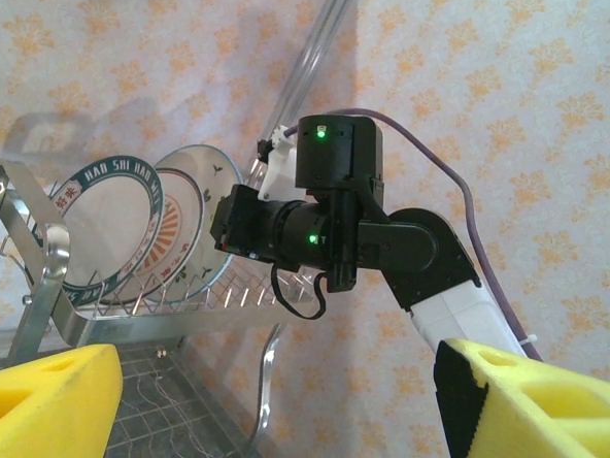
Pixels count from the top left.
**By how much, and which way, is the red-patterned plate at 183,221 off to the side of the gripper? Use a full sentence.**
The off-center distance of the red-patterned plate at 183,221 from the gripper centerline is 11.0 centimetres left.

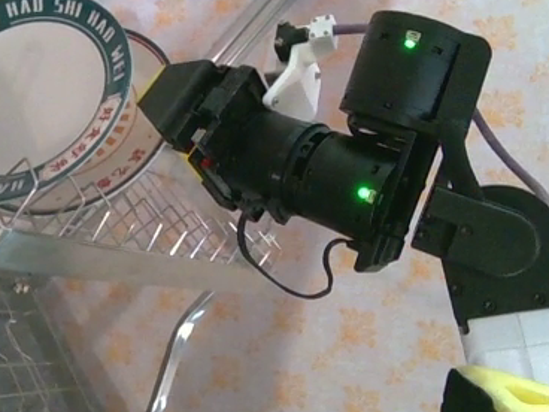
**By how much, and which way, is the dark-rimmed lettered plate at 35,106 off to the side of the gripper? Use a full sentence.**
The off-center distance of the dark-rimmed lettered plate at 35,106 from the gripper centerline is 12.7 centimetres left.

